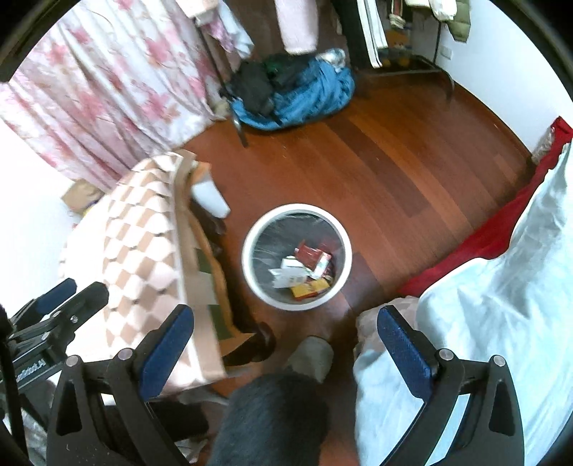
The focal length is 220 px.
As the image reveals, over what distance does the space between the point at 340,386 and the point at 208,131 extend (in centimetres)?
138.4

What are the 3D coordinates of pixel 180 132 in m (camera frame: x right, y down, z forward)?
(-0.610, -0.646, 1.070)

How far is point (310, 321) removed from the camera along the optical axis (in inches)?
26.83

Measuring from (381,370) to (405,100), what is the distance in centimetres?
131.8

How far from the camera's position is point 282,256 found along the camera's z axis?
65.2cm

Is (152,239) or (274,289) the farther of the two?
(274,289)

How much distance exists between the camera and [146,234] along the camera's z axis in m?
0.394

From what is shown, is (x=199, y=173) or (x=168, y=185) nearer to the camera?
(x=168, y=185)

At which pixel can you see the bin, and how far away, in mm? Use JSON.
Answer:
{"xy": [296, 256], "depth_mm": 649}

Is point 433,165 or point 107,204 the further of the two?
point 433,165

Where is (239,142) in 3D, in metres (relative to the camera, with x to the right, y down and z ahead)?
(-0.232, -0.511, 1.022)

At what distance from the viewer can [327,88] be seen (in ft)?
2.559

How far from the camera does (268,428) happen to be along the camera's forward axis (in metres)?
0.177

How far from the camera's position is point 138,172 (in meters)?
0.480

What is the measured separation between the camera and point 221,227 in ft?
2.785

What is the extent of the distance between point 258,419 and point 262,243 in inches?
16.41

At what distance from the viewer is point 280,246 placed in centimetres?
62.2

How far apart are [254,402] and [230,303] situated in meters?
0.569

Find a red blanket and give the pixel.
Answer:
(501, 229)
